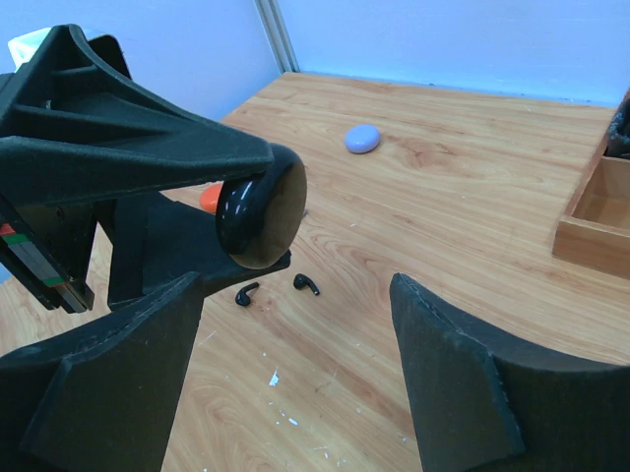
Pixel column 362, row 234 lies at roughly 42.8 cm from the camera.
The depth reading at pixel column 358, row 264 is 40.1 cm.
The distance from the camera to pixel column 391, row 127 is 55.7 cm.
